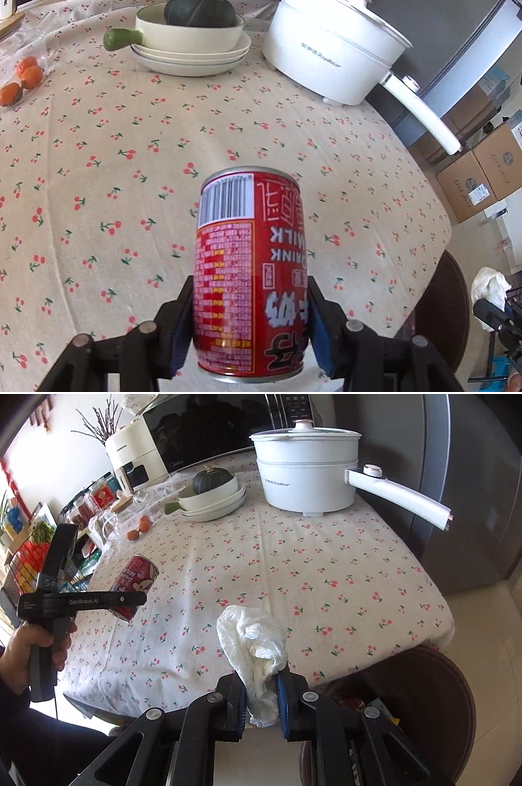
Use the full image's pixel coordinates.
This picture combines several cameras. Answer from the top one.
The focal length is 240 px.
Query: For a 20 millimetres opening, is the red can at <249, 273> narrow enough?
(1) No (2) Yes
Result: 1
